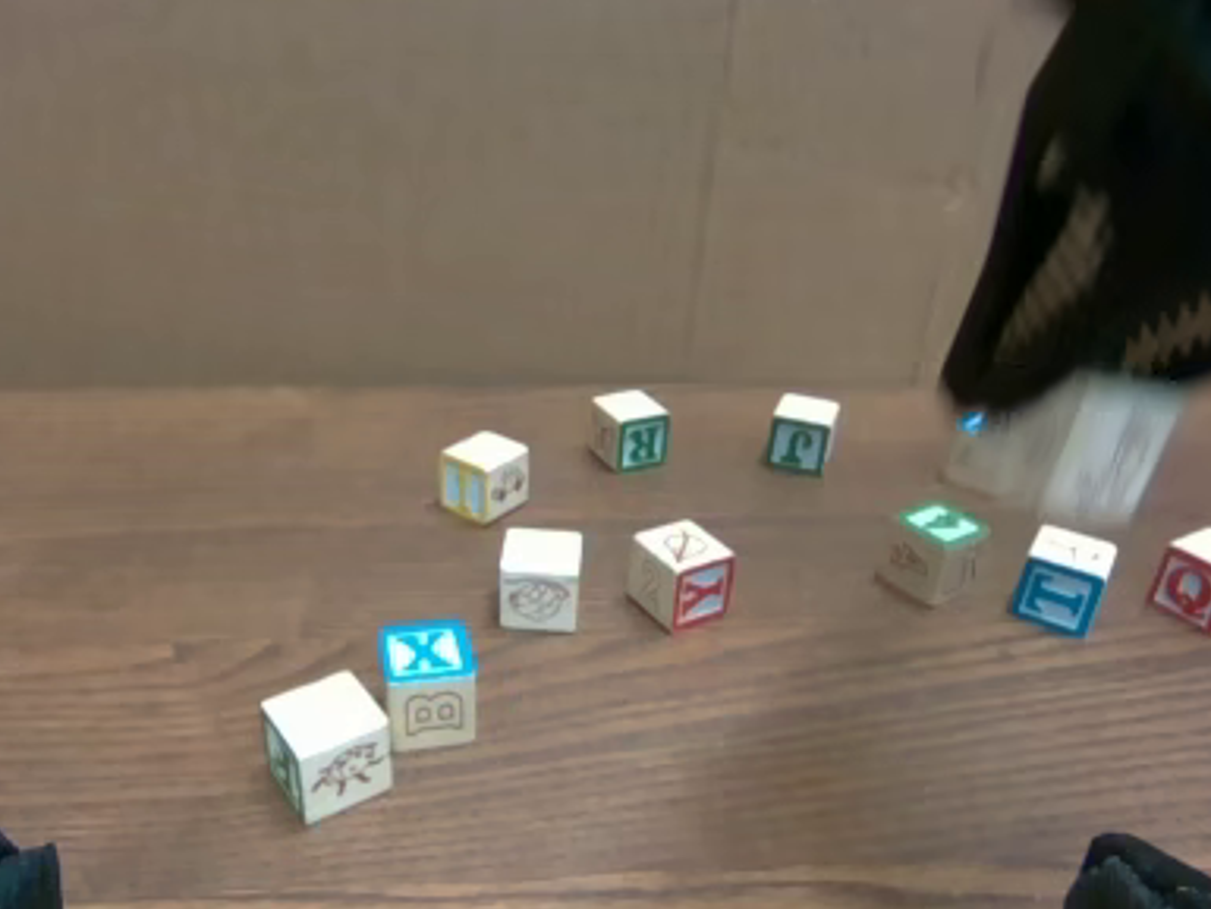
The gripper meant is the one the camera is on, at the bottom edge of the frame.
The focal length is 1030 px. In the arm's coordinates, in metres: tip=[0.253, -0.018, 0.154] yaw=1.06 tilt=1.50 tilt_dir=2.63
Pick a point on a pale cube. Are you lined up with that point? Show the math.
Pale cube: pixel (539, 552)
Going straight down, the gripper lands: below the image
Offset right in the image ≈ 0.011 m
Offset up in the image ≈ 0.277 m
Image right, in the arm's axes = (cos(yaw), sin(yaw)) = (cos(1.06), sin(1.06)) = (0.489, 0.872)
Image up, in the arm's axes = (-sin(yaw), cos(yaw)) = (-0.872, 0.489)
Move = offset right * image right + offset up * image up = 0.011 * (0.489, 0.872) + 0.277 * (-0.872, 0.489) = (-0.236, 0.145) m
New position = tip + move = (0.253, -0.018) + (-0.236, 0.145) = (0.017, 0.127) m
Length of the move = sqrt((-0.236)^2 + 0.145^2) = 0.277 m
Lined up (within 0.02 m)? 0.277 >= 0.02, so no
